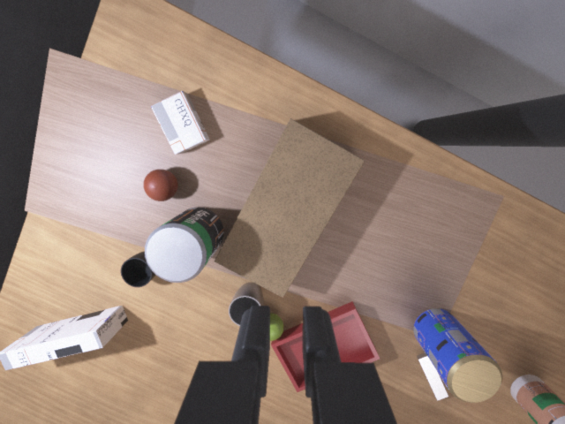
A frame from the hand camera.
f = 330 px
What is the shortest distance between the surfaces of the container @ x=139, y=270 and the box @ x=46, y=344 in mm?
61 millimetres
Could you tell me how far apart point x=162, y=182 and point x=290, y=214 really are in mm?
176 millimetres
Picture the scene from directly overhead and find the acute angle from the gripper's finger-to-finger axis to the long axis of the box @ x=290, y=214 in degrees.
61 deg
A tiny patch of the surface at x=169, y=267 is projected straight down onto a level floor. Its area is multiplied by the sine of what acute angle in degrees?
90 deg
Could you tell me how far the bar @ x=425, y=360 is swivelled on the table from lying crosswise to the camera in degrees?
64 deg
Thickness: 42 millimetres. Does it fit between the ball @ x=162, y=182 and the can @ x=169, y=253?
No
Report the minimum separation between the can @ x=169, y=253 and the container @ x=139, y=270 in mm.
41 millimetres
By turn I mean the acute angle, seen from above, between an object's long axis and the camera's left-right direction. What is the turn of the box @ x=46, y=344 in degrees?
15 deg
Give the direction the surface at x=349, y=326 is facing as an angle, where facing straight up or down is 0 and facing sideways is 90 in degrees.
0 deg
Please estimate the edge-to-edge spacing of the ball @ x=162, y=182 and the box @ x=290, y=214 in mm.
94 millimetres
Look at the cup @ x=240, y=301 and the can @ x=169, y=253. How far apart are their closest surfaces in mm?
64 millimetres
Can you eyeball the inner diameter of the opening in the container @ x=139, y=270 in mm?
42 millimetres
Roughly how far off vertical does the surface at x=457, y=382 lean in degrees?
90 deg
